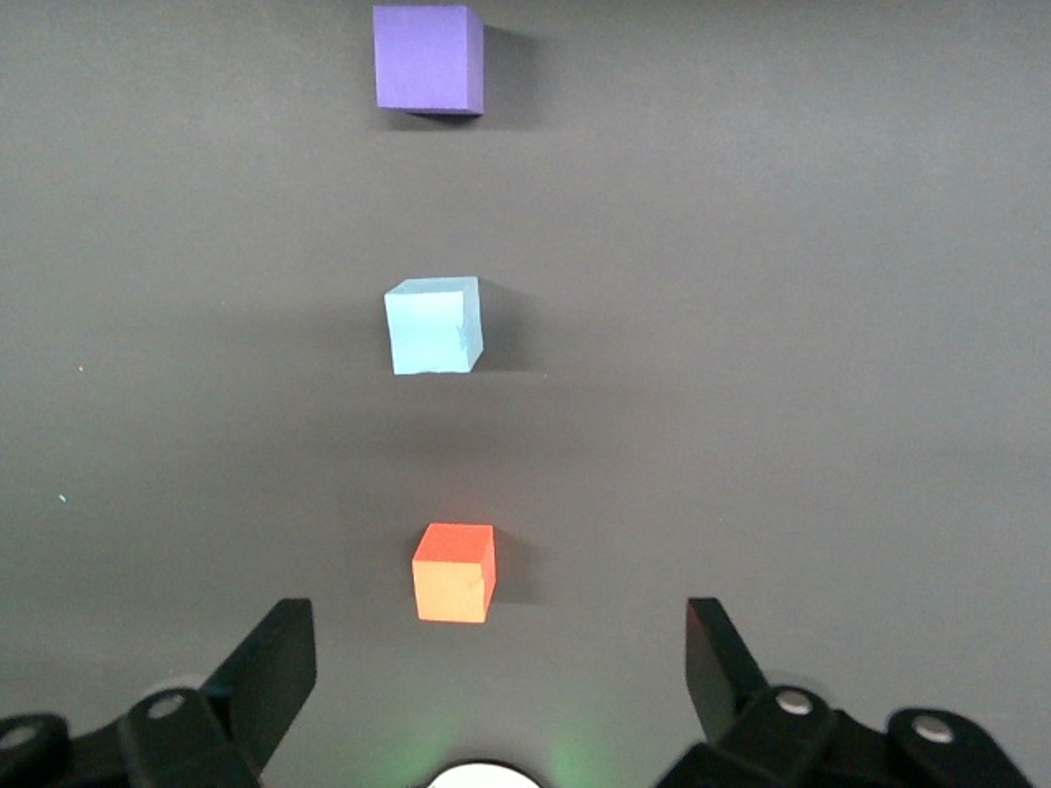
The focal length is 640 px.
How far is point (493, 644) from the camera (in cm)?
62.3
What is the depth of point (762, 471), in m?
0.525
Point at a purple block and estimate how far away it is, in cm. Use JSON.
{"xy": [429, 45], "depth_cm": 39.0}
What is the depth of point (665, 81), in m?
0.434
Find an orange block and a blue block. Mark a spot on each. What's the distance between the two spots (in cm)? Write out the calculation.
Orange block: pixel (454, 562), depth ≈ 53.3 cm
Blue block: pixel (432, 312), depth ≈ 43.2 cm
Offset in the image plane ≈ 19.6 cm
Depth offset = 53.3 - 43.2 = 10.1 cm
Straight-line distance = √(offset in the image plane² + depth offset²) = √(19.6² + 10.1²) = 22.0 cm
